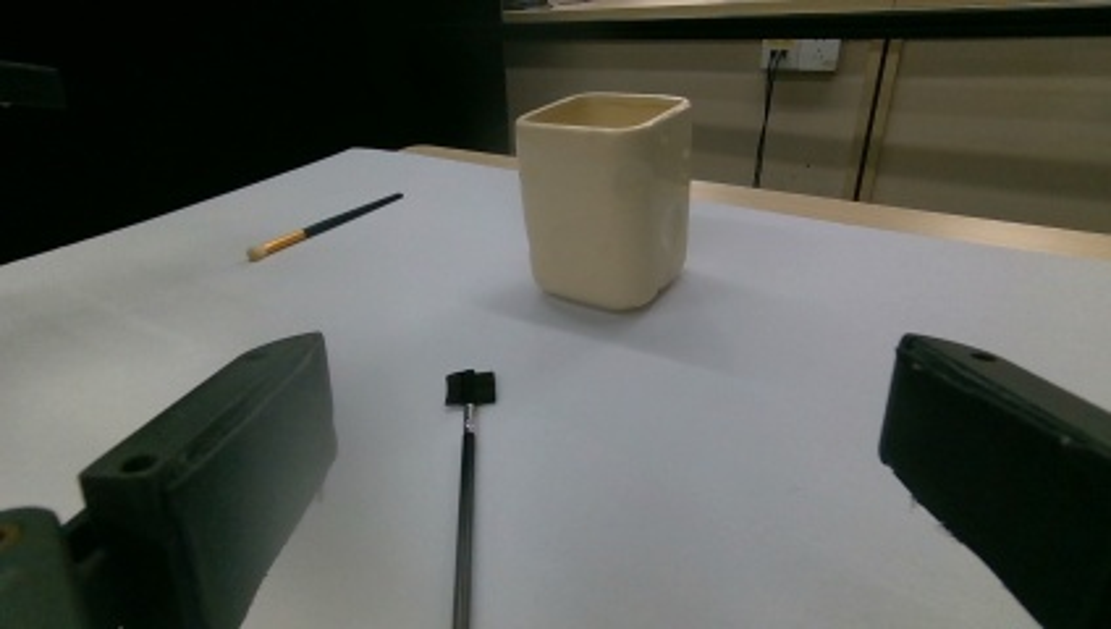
The cup — real length, in inches? No need to be exact. Leave out the unit.
5
Before I pick it up, is the cup wider than 5 inches? True or false?
False.
Tell me the distance from the viewpoint to the black brush. Measure in inches. No need to be exact. Leave out the unit.
9
